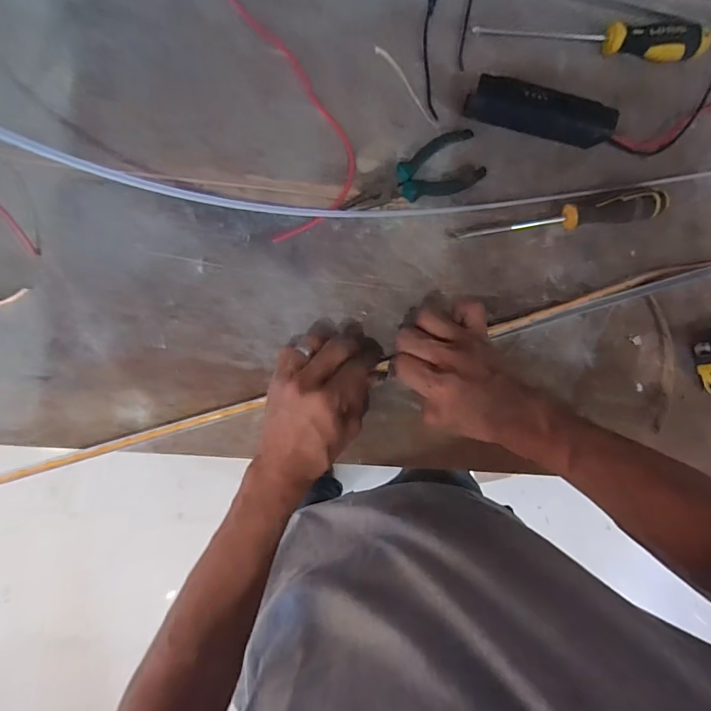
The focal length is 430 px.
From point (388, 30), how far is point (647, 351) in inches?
16.99

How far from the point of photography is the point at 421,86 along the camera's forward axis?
44.3 centimetres

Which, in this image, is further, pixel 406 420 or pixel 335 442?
pixel 406 420

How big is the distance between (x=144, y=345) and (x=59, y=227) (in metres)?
0.133

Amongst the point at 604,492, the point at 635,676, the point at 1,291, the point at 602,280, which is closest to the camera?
the point at 635,676

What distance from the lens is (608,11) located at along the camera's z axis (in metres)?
0.464

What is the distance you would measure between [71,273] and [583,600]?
0.495 metres

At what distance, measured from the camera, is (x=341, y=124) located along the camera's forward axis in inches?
17.23

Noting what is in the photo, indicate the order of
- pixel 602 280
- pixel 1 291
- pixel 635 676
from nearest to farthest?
pixel 635 676 < pixel 1 291 < pixel 602 280

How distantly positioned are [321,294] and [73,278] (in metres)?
0.227

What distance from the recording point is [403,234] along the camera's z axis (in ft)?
1.437

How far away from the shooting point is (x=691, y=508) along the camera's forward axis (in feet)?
1.016

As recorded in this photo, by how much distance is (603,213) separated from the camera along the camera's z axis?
43.0 centimetres

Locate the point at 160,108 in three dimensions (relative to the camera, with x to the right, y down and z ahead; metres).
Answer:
(-0.185, -0.235, 0.427)

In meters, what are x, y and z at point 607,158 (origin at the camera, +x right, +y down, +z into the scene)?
(0.275, -0.213, 0.456)

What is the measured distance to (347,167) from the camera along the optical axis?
17.13 inches

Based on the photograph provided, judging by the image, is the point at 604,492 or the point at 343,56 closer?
the point at 604,492

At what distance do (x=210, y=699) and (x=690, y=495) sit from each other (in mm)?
390

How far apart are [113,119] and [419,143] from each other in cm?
29.2

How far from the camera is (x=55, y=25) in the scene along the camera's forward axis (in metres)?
0.426

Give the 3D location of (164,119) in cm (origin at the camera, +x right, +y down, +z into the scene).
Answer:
(-18.1, -22.5, 42.6)

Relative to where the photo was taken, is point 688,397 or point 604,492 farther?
point 688,397

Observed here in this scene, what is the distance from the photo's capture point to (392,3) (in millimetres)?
443
